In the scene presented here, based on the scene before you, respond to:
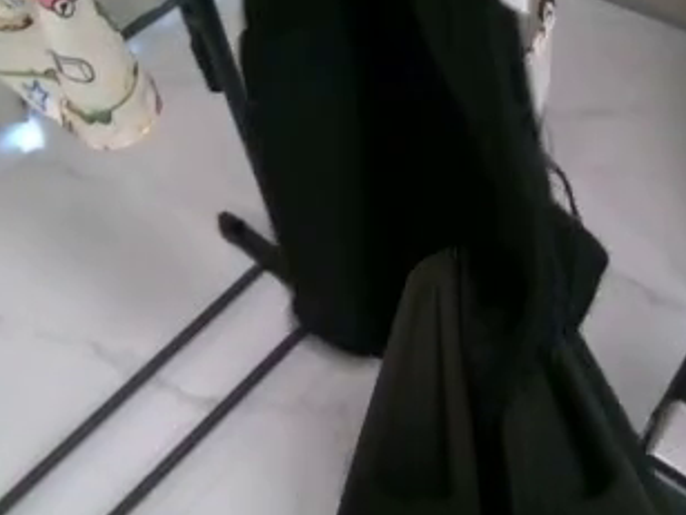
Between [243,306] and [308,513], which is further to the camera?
[243,306]

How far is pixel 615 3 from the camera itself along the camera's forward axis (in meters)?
1.515

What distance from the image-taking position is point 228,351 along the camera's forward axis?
118.1 centimetres

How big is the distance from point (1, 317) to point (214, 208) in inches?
15.90

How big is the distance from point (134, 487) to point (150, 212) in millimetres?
512

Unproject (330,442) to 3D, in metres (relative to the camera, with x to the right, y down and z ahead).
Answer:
(-0.015, 0.275, 1.071)

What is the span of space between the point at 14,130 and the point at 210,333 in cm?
65.2

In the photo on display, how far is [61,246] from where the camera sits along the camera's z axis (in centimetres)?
134.7

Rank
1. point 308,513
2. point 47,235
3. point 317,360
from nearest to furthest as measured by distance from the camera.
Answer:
point 308,513 → point 317,360 → point 47,235

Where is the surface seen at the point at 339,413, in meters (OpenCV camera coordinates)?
(-0.002, 0.237, 1.094)

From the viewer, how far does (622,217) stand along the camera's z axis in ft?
3.995

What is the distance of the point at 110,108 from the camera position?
0.560 metres

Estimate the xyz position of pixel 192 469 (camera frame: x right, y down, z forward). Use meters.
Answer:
(-0.218, 0.313, 1.075)

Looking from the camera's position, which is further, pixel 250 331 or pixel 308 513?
pixel 250 331

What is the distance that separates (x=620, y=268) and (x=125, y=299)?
0.831 m

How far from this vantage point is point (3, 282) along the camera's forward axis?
51.85 inches

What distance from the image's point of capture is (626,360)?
107.5 cm

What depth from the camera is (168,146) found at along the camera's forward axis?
145.9 cm

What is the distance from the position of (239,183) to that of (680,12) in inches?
37.21

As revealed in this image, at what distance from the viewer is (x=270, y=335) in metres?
1.187

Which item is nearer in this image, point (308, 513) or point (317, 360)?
point (308, 513)

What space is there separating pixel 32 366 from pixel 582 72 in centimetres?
113.5

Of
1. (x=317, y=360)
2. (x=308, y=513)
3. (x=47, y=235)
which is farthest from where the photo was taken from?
(x=47, y=235)
